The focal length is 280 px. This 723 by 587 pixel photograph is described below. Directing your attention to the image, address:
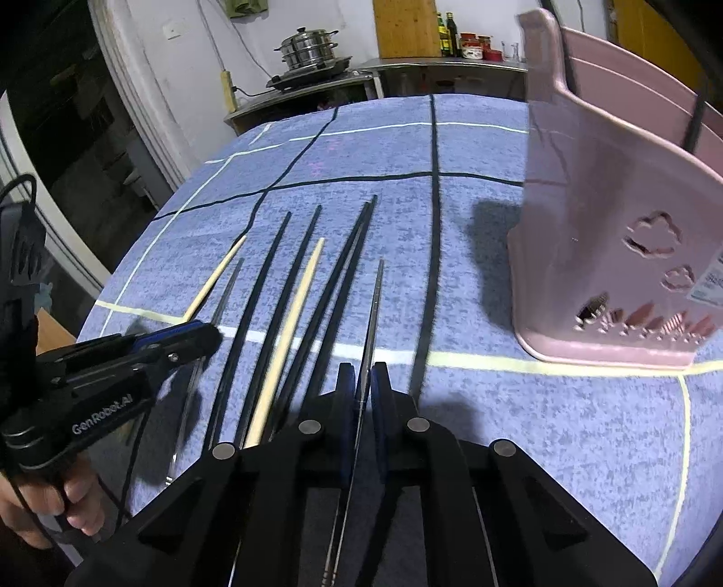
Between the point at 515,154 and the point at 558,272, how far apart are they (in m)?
0.209

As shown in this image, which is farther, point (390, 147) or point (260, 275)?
point (390, 147)

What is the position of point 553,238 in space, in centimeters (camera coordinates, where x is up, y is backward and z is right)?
(2.4, -8.1, 7.0)

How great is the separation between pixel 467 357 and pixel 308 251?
0.412 feet

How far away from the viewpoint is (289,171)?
0.922ft

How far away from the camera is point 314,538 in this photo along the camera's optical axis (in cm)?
8.6

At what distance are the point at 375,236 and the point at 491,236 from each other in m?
0.077

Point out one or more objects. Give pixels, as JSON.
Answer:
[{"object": "pink utensil holder", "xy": [601, 235]}]

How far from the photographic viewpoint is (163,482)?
0.356 ft

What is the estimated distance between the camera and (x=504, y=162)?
0.207 meters

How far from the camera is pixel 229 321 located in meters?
0.169

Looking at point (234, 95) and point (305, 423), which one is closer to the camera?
point (305, 423)

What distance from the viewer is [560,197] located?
0.071m

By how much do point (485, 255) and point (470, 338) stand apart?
0.188ft

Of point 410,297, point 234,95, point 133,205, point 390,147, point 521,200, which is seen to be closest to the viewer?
point 410,297

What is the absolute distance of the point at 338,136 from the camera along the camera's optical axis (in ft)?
1.057

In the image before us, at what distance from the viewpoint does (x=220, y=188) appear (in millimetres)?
311

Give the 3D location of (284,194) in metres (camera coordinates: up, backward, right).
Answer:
(0.106, -0.248, -0.073)
